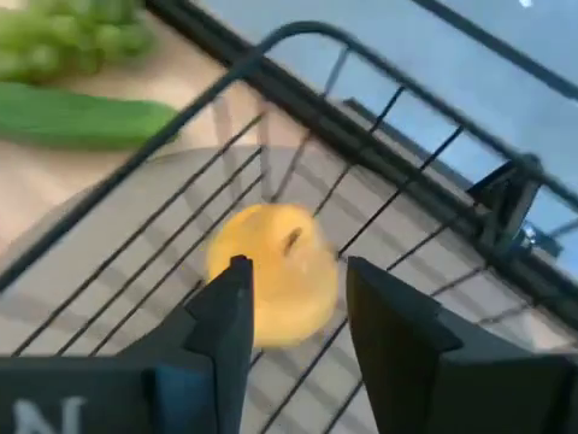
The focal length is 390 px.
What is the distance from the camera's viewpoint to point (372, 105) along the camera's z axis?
30.7cm

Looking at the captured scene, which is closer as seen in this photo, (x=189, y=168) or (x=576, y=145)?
(x=189, y=168)

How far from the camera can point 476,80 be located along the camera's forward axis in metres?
1.378

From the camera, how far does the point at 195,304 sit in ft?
0.249

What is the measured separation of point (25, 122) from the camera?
0.233m

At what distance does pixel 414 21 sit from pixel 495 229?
1.393 metres

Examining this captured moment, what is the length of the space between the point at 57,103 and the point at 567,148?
153.4 centimetres

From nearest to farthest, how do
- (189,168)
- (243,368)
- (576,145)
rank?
1. (243,368)
2. (189,168)
3. (576,145)

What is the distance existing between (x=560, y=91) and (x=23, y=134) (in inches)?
65.28

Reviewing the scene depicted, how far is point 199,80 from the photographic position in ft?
0.957

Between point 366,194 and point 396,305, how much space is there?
0.213m

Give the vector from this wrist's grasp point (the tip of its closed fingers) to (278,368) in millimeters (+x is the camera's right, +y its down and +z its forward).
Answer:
(-8, 73, 126)

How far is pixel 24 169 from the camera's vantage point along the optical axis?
249mm

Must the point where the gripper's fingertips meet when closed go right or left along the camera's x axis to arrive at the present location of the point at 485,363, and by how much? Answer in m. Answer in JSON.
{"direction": "right", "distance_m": 0.025}

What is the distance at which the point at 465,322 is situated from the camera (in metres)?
0.072

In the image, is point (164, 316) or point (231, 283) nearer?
point (231, 283)

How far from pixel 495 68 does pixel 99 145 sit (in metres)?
1.510

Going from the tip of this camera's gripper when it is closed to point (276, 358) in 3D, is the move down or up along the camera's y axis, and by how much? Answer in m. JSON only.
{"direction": "down", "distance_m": 0.067}

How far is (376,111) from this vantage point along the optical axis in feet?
1.007

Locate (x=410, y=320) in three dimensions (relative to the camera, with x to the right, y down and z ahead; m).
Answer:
(0.022, 0.019, 0.072)

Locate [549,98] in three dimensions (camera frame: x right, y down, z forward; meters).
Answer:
(0.894, -0.408, 1.406)

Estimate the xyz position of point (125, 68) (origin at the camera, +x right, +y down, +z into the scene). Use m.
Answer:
(-0.122, -0.112, 0.284)

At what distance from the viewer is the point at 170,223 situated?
10.08 inches

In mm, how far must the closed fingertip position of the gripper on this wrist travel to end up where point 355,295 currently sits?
20

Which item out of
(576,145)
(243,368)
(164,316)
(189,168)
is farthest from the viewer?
(576,145)

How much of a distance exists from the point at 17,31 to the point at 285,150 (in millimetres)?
195
